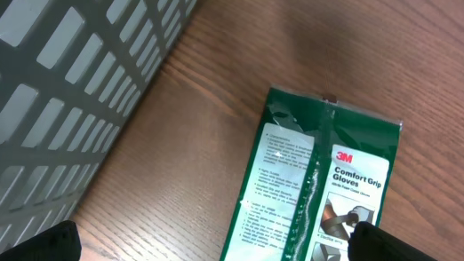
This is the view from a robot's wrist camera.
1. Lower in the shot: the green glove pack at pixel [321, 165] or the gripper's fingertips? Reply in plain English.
The gripper's fingertips are lower in the shot.
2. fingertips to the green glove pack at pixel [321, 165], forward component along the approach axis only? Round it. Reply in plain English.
The gripper's remaining advance to be level with the green glove pack at pixel [321, 165] is 17 cm.
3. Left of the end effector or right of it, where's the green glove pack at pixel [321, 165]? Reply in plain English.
In the photo, the green glove pack at pixel [321, 165] is found to the right of the gripper.
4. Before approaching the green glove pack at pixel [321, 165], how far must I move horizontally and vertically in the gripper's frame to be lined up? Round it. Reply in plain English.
Aligning the claw with the green glove pack at pixel [321, 165] in the gripper's own frame takes 10 cm to the right and 8 cm down.
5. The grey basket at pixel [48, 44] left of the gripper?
yes
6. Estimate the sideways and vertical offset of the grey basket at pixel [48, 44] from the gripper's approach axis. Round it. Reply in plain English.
Aligning the claw with the grey basket at pixel [48, 44] in the gripper's own frame takes 6 cm to the left and 5 cm up.
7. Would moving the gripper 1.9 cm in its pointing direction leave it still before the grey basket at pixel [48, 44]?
yes
